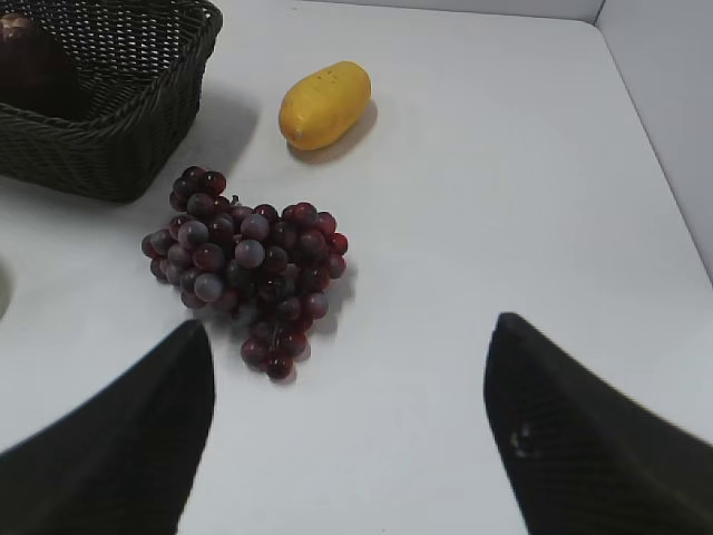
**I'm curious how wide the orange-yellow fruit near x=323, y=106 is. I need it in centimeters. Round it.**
Approximately 6 cm.

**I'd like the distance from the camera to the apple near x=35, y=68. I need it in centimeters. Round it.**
Approximately 44 cm.

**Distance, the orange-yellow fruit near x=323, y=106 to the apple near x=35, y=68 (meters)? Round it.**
Approximately 0.23 m.

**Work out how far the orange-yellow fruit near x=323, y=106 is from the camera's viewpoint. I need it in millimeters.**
Approximately 482 mm.

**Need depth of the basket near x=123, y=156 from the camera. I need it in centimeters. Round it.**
Approximately 41 cm.

